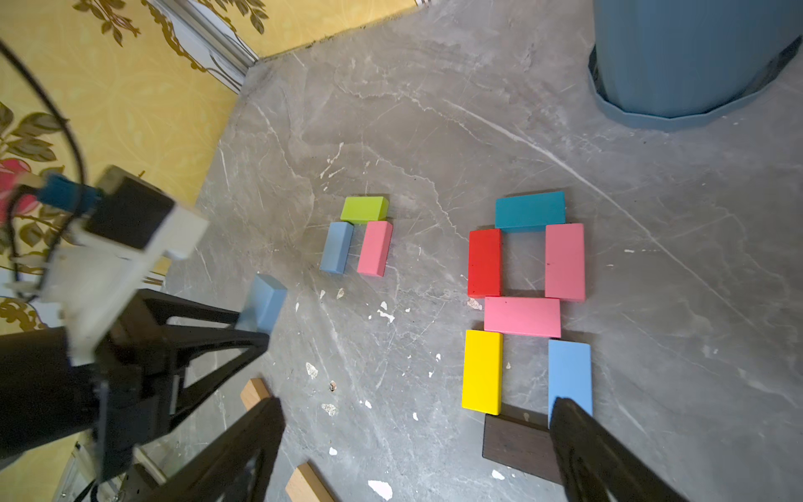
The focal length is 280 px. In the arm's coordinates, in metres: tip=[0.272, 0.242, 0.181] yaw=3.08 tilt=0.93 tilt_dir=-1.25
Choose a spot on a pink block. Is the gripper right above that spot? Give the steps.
Pink block: pixel (514, 316)
Going straight down, the gripper lands at: (501, 389)
Offset right in the image ≈ 0.017 m
Offset up in the image ≈ 0.053 m
Image right, in the arm's axes = (cos(yaw), sin(yaw)) = (cos(3.08), sin(3.08)) = (-0.998, 0.062)
Image up, in the arm's axes = (-sin(yaw), cos(yaw)) = (-0.062, -0.998)
Move = offset right × image right + offset up × image up = 0.017 × (-0.998, 0.062) + 0.053 × (-0.062, -0.998) = (-0.020, -0.052) m
Goal = tip + move = (0.272, 0.242) + (-0.020, -0.052) = (0.252, 0.190) m
Length of the move = √((-0.020)² + (-0.052)²) = 0.056 m
Lined up (within 0.02 m)? 0.056 ≥ 0.02, so no
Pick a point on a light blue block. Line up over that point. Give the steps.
Light blue block: pixel (570, 354)
Going straight down, the gripper lands at: (501, 389)
Offset right in the image ≈ 0.054 m
Offset up in the image ≈ 0.024 m
Image right, in the arm's axes = (cos(yaw), sin(yaw)) = (cos(3.08), sin(3.08)) = (-0.998, 0.062)
Image up, in the arm's axes = (-sin(yaw), cos(yaw)) = (-0.062, -0.998)
Move = offset right × image right + offset up × image up = 0.054 × (-0.998, 0.062) + 0.024 × (-0.062, -0.998) = (-0.055, -0.021) m
Goal = tip + move = (0.272, 0.242) + (-0.055, -0.021) = (0.217, 0.221) m
Length of the move = √((-0.055)² + (-0.021)²) = 0.059 m
Lined up before the move (within 0.02 m)? 0.059 ≥ 0.02, so no
